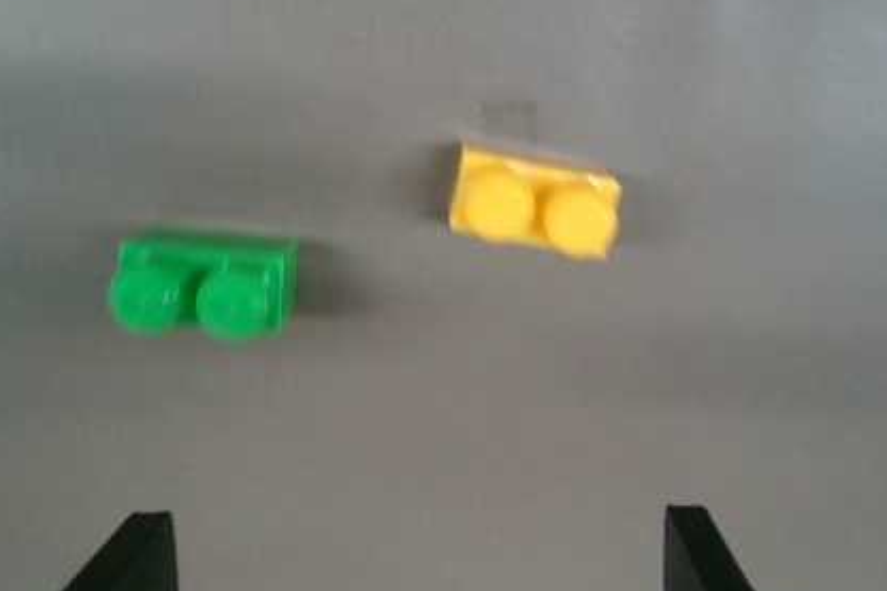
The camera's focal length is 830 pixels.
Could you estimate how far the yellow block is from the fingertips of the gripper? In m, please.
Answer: Roughly 0.164 meters
